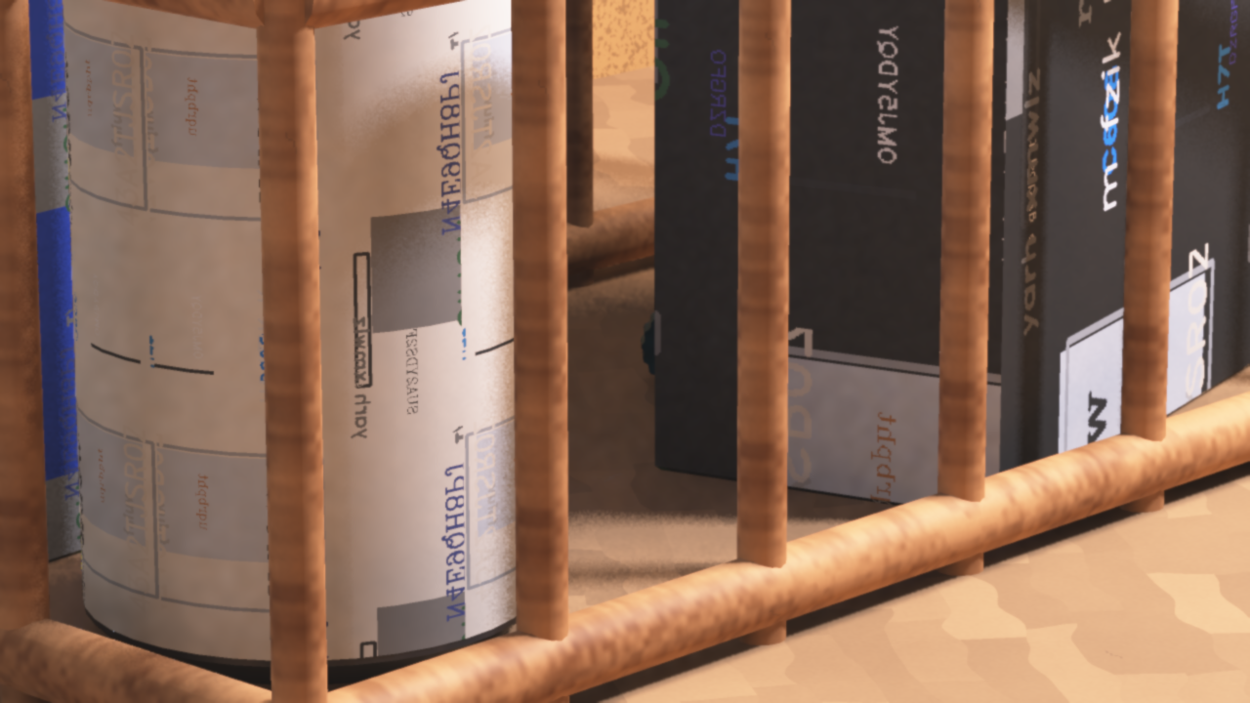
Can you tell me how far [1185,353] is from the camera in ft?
2.577

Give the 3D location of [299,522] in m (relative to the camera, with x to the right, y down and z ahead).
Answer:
(-0.042, 0.022, 0.592)

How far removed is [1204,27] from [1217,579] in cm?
12.0

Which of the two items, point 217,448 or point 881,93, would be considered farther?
point 881,93

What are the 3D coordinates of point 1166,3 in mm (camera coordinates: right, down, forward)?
(83, -53, 708)

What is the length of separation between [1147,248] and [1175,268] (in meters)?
0.060

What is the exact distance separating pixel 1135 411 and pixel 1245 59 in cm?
9.5

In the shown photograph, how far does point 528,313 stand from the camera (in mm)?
619

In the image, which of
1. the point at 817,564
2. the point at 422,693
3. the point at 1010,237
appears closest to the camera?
the point at 422,693

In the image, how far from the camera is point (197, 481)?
2.097ft

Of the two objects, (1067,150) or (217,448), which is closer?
(217,448)

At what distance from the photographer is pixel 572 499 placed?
737mm

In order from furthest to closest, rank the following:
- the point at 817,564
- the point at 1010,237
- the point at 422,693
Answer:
the point at 1010,237
the point at 817,564
the point at 422,693

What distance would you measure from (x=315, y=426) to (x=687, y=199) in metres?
0.159

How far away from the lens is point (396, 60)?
0.625m

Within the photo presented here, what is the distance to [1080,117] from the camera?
73.3 centimetres

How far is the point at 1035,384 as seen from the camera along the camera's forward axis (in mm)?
730

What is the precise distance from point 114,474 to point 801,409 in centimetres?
13.3

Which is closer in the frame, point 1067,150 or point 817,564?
point 817,564

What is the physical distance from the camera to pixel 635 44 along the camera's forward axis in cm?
107.4

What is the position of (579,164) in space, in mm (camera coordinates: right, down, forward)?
(-9, -35, 866)

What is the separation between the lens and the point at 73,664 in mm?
626
